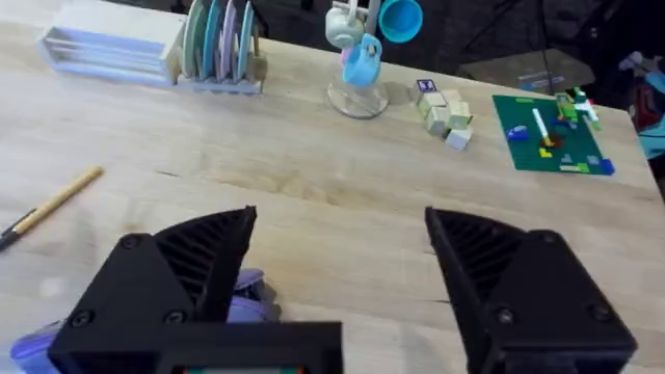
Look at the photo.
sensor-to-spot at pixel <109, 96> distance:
56.8 centimeters
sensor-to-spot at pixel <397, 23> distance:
51.8 centimeters
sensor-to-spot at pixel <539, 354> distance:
9.8 centimeters
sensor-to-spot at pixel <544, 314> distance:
10.7 centimeters
